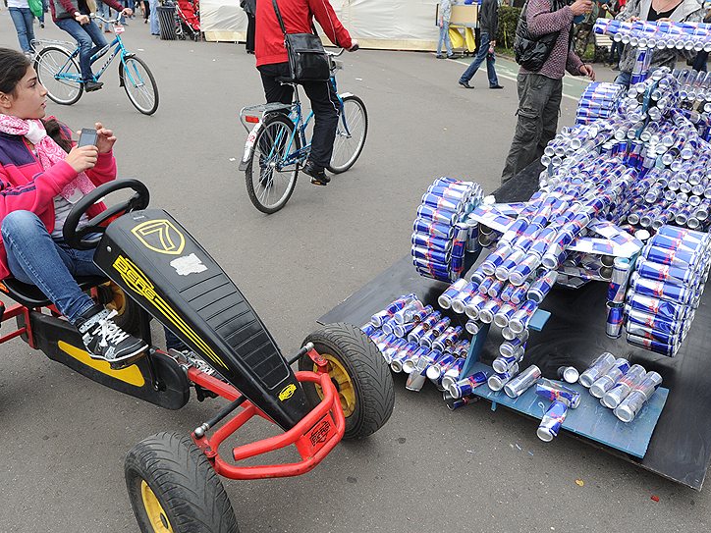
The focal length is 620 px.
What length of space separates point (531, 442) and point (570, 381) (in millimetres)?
333

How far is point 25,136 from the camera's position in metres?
2.69

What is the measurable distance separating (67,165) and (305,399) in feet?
4.26

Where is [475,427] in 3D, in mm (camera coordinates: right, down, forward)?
(551, 736, 2821)

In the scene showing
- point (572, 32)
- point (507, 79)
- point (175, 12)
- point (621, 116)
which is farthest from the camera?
point (175, 12)

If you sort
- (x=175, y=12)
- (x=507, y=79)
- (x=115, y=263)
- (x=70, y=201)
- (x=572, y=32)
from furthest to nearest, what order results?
(x=175, y=12), (x=507, y=79), (x=572, y=32), (x=70, y=201), (x=115, y=263)

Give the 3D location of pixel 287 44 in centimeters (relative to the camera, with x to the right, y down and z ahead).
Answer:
(-52, -171, 485)

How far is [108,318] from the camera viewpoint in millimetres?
2584

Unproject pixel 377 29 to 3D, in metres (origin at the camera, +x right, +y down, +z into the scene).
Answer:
(0.51, -5.37, 14.18)

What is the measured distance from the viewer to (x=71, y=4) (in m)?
7.34

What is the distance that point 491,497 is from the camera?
2471mm

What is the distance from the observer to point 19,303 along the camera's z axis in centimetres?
302

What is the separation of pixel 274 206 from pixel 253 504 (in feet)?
10.2

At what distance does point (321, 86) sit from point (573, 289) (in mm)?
2742

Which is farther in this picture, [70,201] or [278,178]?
[278,178]

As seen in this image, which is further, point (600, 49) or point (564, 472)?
point (600, 49)

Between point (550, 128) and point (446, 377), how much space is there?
3.60 meters

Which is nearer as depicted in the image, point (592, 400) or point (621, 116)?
point (592, 400)

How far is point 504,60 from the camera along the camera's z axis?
13.8 metres

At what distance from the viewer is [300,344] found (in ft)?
11.4

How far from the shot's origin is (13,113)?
2.65 metres

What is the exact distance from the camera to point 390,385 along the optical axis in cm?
253

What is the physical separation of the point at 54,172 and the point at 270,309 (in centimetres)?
158
